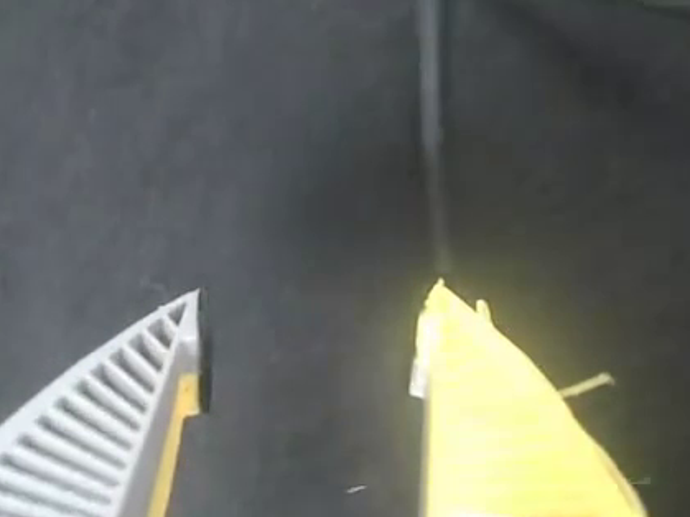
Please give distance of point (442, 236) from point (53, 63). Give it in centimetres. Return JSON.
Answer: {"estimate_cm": 9.0}
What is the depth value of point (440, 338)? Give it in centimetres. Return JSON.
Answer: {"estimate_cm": 11.2}
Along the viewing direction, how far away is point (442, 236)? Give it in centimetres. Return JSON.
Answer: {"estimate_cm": 16.2}
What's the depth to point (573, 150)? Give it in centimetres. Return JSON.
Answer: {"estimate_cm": 16.1}
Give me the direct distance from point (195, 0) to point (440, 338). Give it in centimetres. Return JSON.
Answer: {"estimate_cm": 8.8}
